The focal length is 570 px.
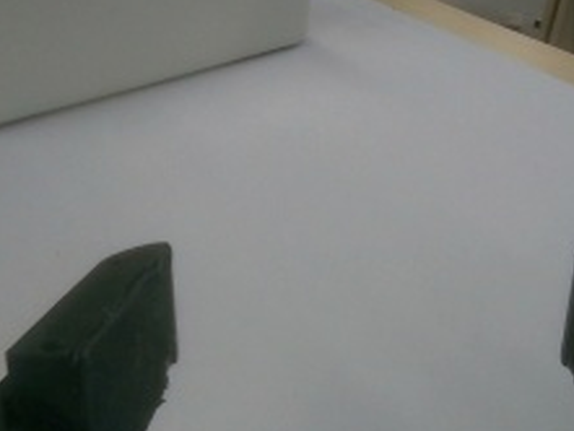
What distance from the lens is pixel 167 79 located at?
41.0 cm

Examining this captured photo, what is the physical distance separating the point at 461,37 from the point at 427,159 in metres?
0.189

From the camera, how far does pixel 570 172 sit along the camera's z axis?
1.037ft

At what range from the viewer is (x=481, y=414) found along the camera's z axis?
201 mm

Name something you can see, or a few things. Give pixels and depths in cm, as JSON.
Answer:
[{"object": "white bin", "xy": [94, 6], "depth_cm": 35.0}]

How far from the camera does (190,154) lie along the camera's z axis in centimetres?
33.7

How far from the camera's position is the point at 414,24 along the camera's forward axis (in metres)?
0.490

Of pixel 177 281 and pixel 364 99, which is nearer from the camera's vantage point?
pixel 177 281

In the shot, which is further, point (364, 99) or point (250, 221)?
point (364, 99)

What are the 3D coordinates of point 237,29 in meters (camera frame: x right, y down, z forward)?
(-0.034, -0.132, 0.410)

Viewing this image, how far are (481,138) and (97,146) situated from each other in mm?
233

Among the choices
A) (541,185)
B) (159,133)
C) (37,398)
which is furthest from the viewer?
(159,133)

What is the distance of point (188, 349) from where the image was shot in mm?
228

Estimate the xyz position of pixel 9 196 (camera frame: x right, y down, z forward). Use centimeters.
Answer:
(-14.7, -1.0, 30.8)

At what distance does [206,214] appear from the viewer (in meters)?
0.294

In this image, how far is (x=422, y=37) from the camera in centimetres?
46.6

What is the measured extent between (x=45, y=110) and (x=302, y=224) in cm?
19.4

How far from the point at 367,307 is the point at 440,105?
0.191m
